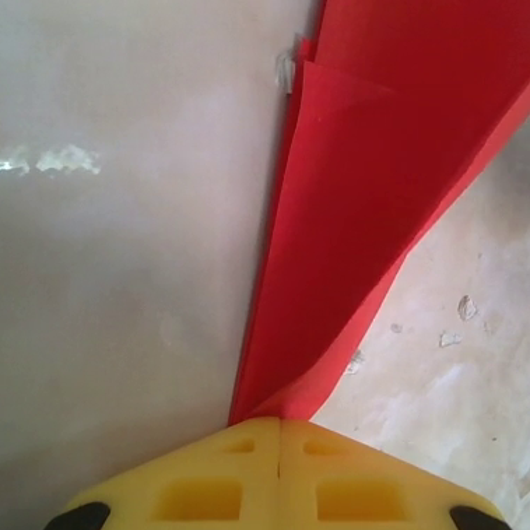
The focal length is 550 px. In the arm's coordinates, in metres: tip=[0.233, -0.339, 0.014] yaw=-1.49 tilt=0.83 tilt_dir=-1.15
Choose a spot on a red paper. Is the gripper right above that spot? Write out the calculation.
Red paper: pixel (462, 9)
Where the gripper would land: (263, 437)
Error right in the image: about 0.022 m
Error up in the image: about 0.070 m
Image right, in the arm's axes = (cos(yaw), sin(yaw)) = (cos(-1.49), sin(-1.49)) = (0.081, -0.997)
Image up, in the arm's axes = (-sin(yaw), cos(yaw)) = (0.997, 0.081)
Move = error right * image right + error up * image up = 0.022 * (0.081, -0.997) + 0.070 * (0.997, 0.081) = (0.072, -0.016) m
Target = tip + move = (0.233, -0.339) + (0.072, -0.016) = (0.305, -0.355) m
Distance to move = sqrt(0.072^2 + (-0.016)^2) = 0.074 m
Lined up (within 0.02 m)? 0.074 >= 0.02, so no
